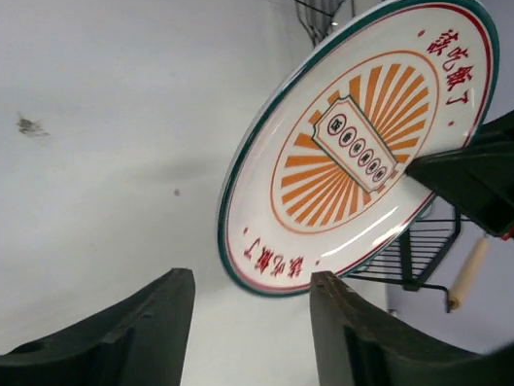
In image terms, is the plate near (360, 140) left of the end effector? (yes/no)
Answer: no
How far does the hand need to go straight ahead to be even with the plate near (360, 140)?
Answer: 9cm
